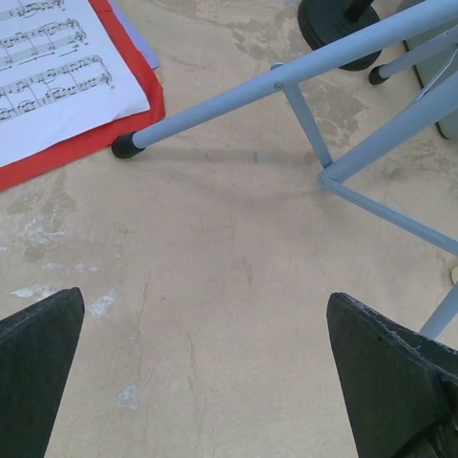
In this image, the red folder @ (x=53, y=153) sits on the gripper's left.
The approach depth from the fingertips to the red folder @ (x=53, y=153) is about 7 inches.
